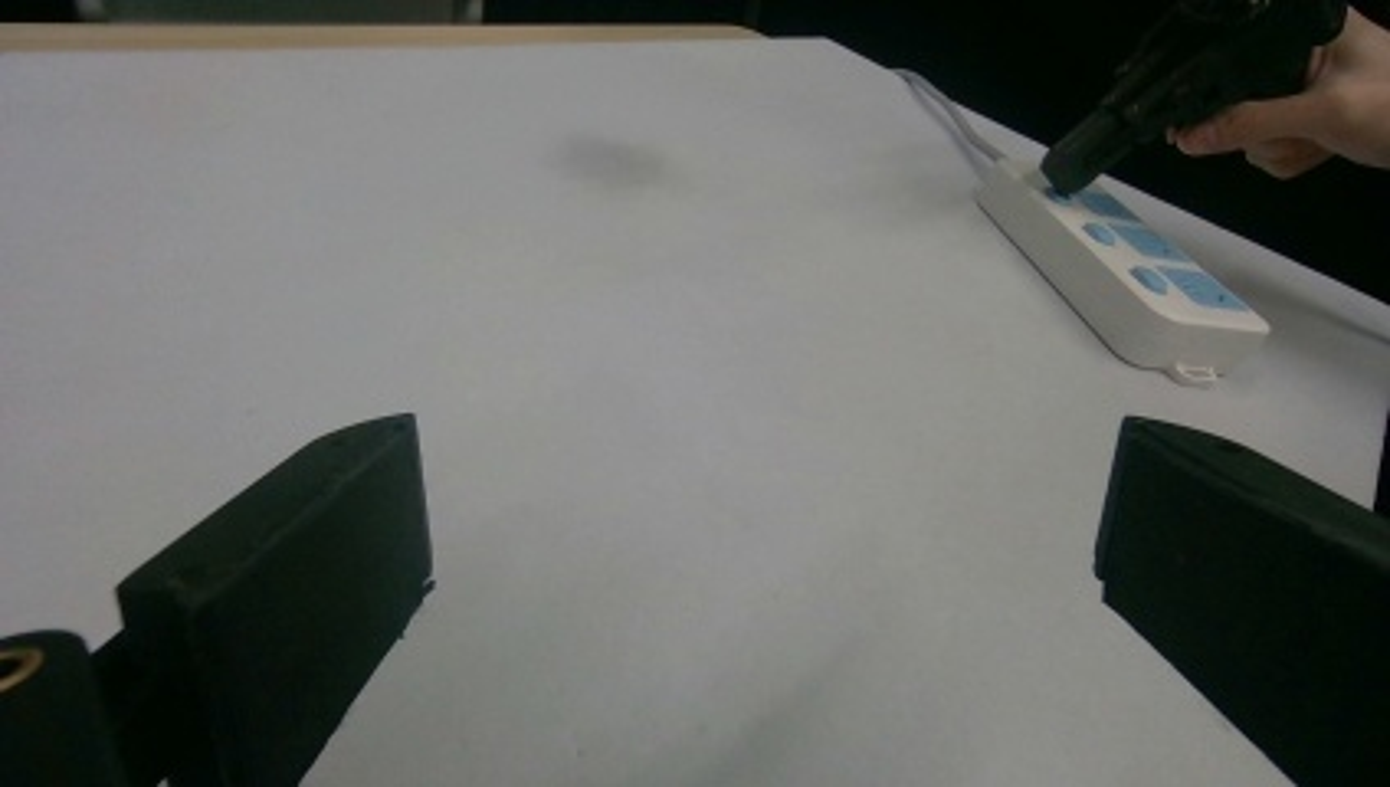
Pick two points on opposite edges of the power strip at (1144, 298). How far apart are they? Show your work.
Actual span ~ 16.5 cm
Edge pixels: (993, 172), (1227, 367)
Apparent span = sqrt((1227 - 993)**2 + (367 - 172)**2) = 305 px
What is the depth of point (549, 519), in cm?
19.1
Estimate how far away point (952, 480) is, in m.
0.241
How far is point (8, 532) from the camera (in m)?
0.156
